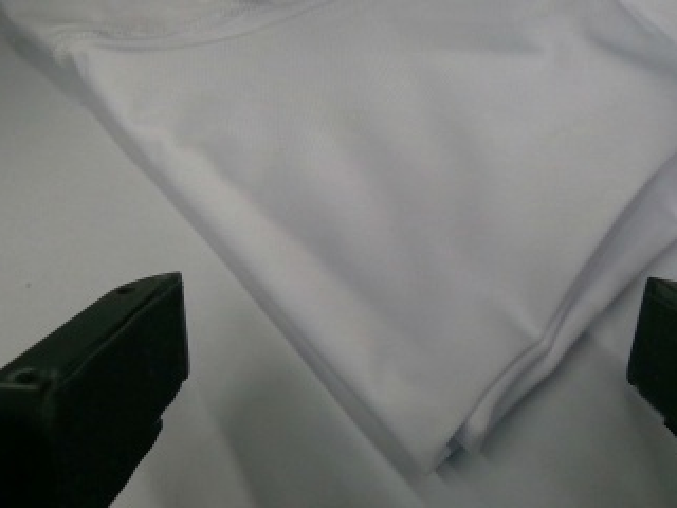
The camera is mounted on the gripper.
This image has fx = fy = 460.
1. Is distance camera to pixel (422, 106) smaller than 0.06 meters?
no
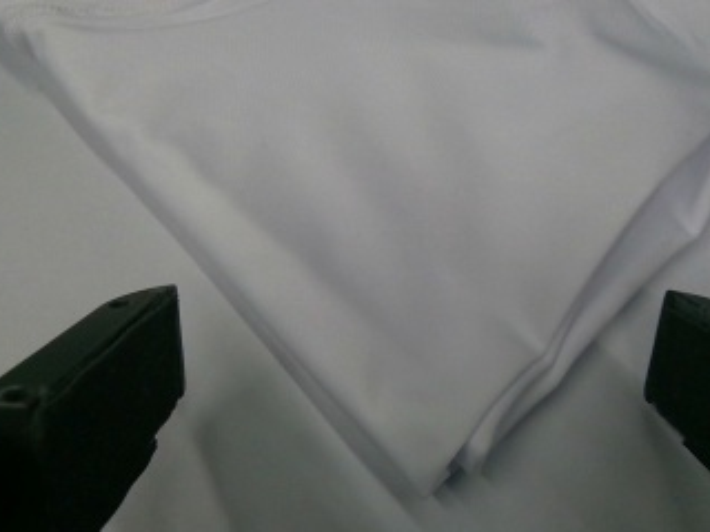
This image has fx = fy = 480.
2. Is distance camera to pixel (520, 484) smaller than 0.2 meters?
yes
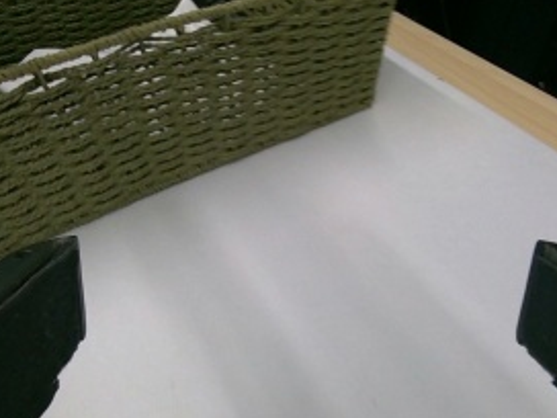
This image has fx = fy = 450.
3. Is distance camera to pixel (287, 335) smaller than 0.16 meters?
no
